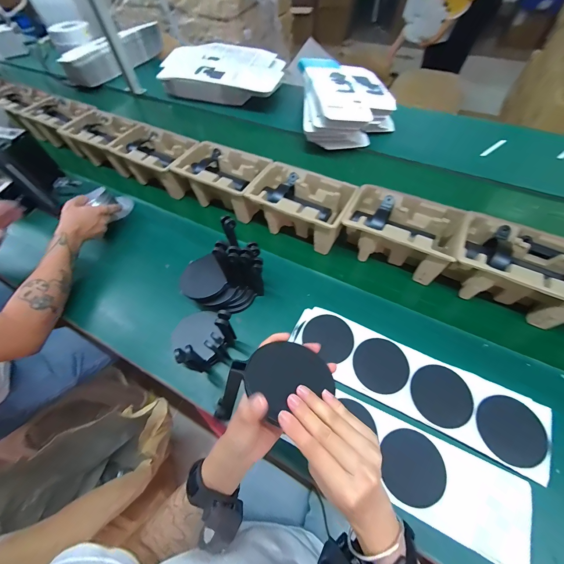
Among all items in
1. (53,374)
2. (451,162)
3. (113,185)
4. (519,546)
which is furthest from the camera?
(113,185)

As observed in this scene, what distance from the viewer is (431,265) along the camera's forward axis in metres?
0.532

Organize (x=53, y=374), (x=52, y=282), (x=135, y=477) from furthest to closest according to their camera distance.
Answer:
(x=53, y=374) → (x=135, y=477) → (x=52, y=282)

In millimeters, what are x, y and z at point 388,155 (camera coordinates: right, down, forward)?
(374, -444, 927)

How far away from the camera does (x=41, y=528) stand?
51.7 centimetres

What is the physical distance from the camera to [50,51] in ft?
4.732

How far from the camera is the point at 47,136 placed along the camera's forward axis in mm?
890

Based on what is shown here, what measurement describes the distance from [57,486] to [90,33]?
1.946 metres

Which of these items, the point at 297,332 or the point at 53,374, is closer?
the point at 297,332

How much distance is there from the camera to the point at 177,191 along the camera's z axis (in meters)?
0.740

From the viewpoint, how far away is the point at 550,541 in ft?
1.307

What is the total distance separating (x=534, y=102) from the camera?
155.6cm

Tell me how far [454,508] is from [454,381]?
0.177 meters

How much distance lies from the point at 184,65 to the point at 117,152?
664mm

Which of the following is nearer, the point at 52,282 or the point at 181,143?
the point at 52,282

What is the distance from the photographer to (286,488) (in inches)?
21.63

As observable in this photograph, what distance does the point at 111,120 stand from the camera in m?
0.818

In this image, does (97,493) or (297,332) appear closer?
(297,332)

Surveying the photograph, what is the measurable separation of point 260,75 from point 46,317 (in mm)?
1106

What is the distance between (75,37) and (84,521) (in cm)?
199.6

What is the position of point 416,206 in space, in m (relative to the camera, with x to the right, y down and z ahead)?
(0.289, -0.163, 0.567)

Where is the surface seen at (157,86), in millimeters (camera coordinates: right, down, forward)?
(-621, -976, 1317)

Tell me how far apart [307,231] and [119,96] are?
1.281 meters
